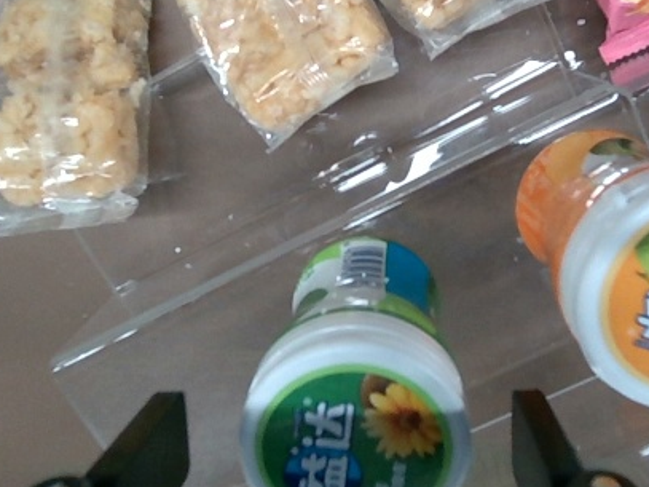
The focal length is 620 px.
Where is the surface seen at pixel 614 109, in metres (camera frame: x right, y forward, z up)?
(0.097, 0.194, 0.045)

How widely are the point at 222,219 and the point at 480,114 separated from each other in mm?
134

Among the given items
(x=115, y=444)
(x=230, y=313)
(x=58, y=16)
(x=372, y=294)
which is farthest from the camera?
(x=58, y=16)

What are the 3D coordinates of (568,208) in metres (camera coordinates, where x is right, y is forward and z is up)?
(0.063, 0.154, 0.009)

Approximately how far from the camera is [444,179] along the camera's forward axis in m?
0.28

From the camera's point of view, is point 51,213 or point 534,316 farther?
point 534,316

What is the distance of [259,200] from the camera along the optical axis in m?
0.30

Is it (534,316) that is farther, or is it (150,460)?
(534,316)

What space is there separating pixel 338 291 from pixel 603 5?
5.85 inches

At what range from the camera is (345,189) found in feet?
0.97

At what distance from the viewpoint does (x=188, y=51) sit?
0.28 meters

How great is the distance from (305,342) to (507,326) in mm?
188

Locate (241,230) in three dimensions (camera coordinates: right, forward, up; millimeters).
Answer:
(-40, 307, 7)

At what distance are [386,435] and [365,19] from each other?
0.15 metres

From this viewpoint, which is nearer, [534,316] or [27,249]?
[534,316]

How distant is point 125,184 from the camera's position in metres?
0.26

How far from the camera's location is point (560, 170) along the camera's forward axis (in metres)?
0.18

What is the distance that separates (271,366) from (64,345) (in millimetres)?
235

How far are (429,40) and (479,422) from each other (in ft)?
0.66

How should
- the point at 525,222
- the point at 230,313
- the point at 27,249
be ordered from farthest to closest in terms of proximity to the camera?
the point at 27,249
the point at 230,313
the point at 525,222

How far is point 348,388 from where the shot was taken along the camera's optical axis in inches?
5.55

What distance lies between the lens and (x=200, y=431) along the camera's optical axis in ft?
0.84

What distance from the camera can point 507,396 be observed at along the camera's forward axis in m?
0.32
